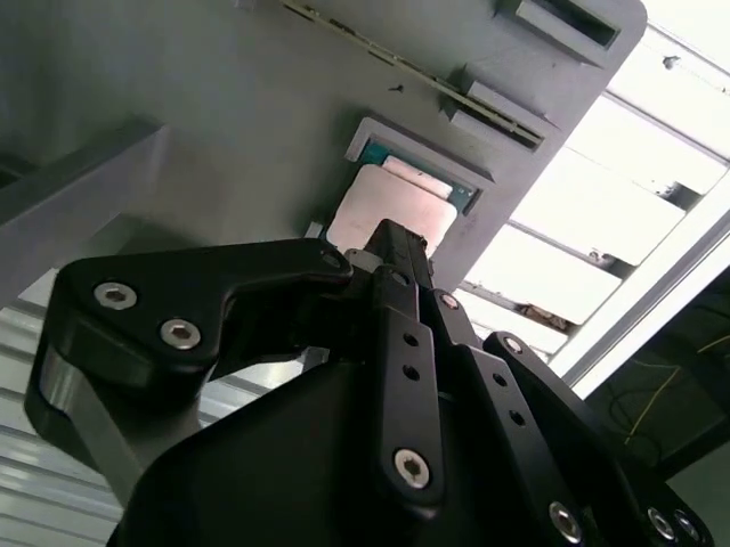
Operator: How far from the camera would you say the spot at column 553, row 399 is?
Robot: 4.1 inches
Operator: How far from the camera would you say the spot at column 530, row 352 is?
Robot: 4.8 inches
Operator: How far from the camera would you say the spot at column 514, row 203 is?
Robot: 7.5 inches
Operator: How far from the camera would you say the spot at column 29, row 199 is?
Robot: 4.6 inches
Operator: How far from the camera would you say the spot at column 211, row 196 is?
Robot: 7.7 inches
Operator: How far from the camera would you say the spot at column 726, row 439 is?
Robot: 55.2 inches
